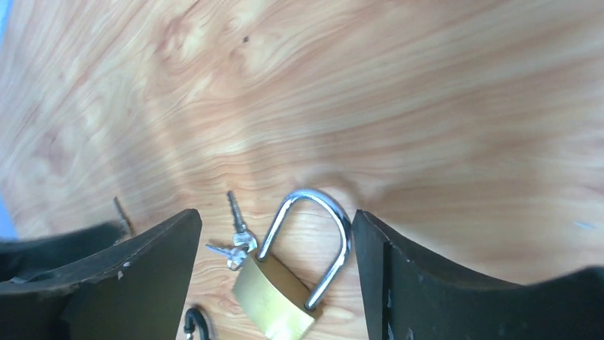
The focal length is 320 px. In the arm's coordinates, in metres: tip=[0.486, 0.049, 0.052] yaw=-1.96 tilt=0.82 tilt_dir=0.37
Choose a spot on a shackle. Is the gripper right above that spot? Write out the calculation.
Shackle: at (311, 195)
Spot straight below the gripper: (302, 201)
Error right in the image: about 0.006 m
Error up in the image: about 0.005 m
Image right, in the arm's axes = (cos(yaw), sin(yaw)) = (cos(-1.96), sin(-1.96)) = (-0.379, -0.925)
Image up, in the arm's axes = (-sin(yaw), cos(yaw)) = (0.925, -0.379)
Move = error right * image right + error up * image up = 0.006 * (-0.379, -0.925) + 0.005 * (0.925, -0.379) = (0.002, -0.007) m
New position = tip + move = (0.486, 0.049) + (0.002, -0.007) = (0.488, 0.042) m
Length of the move = sqrt(0.002^2 + (-0.007)^2) = 0.007 m
Lined up (within 0.02 m)? 0.007 < 0.02, so yes
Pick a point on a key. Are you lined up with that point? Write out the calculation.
Key: at (244, 238)
Spot straight below the gripper: (302, 201)
Error right in the image: about -0.051 m
Error up in the image: about -0.041 m
Image right, in the arm's axes = (cos(yaw), sin(yaw)) = (cos(-1.96), sin(-1.96)) = (-0.379, -0.925)
Image up, in the arm's axes = (-sin(yaw), cos(yaw)) = (0.925, -0.379)
Move = error right * image right + error up * image up = -0.051 * (-0.379, -0.925) + (-0.041) * (0.925, -0.379) = (-0.019, 0.063) m
New position = tip + move = (0.486, 0.049) + (-0.019, 0.063) = (0.467, 0.112) m
Length of the move = sqrt((-0.019)^2 + 0.063^2) = 0.066 m
Lined up (within 0.02 m)? 0.066 >= 0.02, so no
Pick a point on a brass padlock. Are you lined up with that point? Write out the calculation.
Brass padlock: at (277, 302)
Spot straight below the gripper: (302, 201)
Error right in the image: about -0.013 m
Error up in the image: about -0.066 m
Image right, in the arm's axes = (cos(yaw), sin(yaw)) = (cos(-1.96), sin(-1.96)) = (-0.379, -0.925)
Image up, in the arm's axes = (-sin(yaw), cos(yaw)) = (0.925, -0.379)
Move = error right * image right + error up * image up = -0.013 * (-0.379, -0.925) + (-0.066) * (0.925, -0.379) = (-0.056, 0.037) m
New position = tip + move = (0.486, 0.049) + (-0.056, 0.037) = (0.430, 0.086) m
Length of the move = sqrt((-0.056)^2 + 0.037^2) = 0.067 m
Lined up (within 0.02 m)? 0.067 >= 0.02, so no
